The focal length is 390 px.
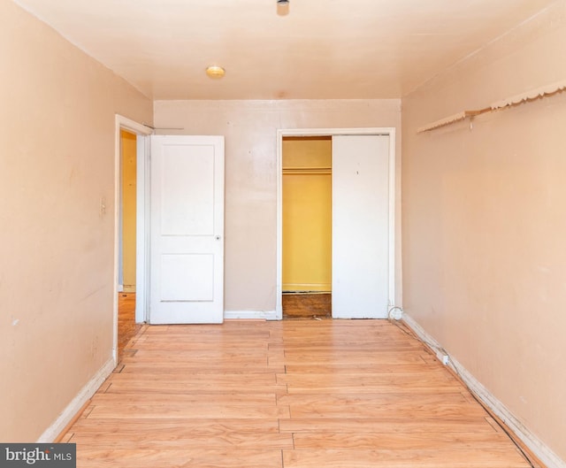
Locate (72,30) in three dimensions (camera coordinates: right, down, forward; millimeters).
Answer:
(-1198, -1156, 2203)

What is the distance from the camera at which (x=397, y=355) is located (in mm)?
3244

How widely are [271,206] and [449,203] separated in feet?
5.99

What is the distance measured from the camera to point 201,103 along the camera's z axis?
13.3 ft

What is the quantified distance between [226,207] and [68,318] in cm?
211

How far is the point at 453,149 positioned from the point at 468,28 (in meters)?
0.89

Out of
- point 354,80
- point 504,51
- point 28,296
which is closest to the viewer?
point 28,296

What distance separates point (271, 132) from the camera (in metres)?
4.09

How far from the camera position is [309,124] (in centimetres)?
407

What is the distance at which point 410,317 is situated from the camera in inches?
154

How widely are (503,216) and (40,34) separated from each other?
8.99 feet

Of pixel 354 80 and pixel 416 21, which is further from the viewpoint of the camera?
pixel 354 80

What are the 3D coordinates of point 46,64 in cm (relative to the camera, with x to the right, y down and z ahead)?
(-126, -91, 207)

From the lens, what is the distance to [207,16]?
2088mm

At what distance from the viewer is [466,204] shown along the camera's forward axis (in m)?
2.70

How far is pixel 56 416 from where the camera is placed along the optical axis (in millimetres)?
2150

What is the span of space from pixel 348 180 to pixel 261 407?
2.52 meters

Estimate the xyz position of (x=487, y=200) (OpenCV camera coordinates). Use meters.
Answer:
(1.29, -0.21, 2.44)

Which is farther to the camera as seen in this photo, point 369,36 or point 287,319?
point 287,319

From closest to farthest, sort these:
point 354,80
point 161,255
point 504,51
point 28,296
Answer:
point 28,296 → point 504,51 → point 354,80 → point 161,255

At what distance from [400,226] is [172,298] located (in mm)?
2505

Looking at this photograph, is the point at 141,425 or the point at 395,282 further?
the point at 395,282

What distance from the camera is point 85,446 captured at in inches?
80.0
